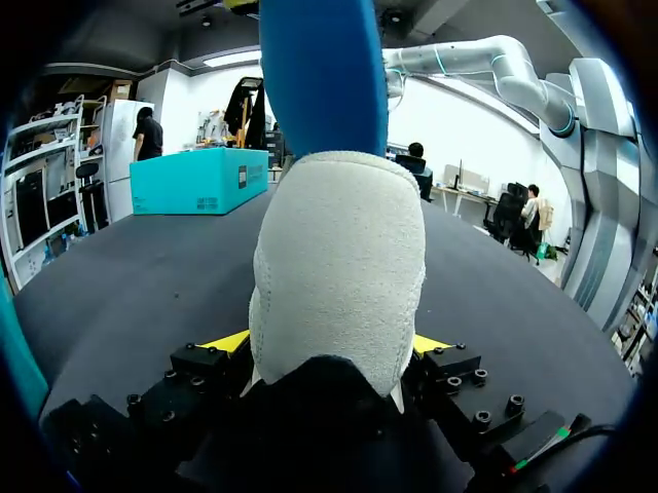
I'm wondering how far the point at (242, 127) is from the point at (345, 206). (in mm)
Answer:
roughly 2632 mm
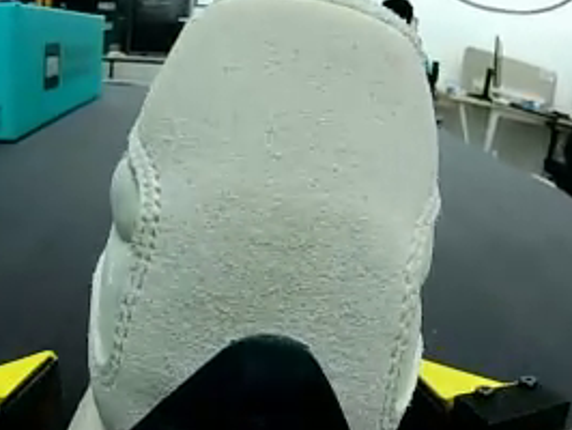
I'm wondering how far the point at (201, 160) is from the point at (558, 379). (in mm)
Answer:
roughly 195 mm
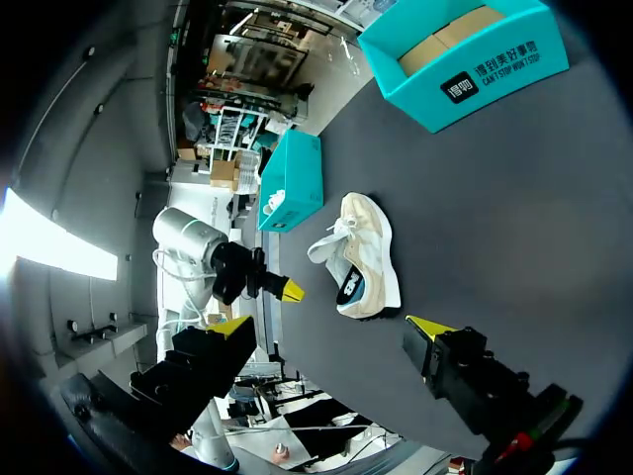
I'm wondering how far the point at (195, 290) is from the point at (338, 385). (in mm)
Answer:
roughly 502 mm
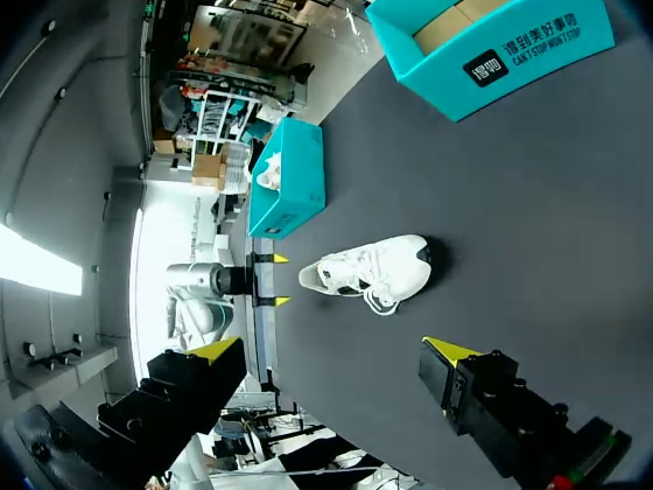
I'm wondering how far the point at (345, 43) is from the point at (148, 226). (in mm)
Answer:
roughly 4723 mm
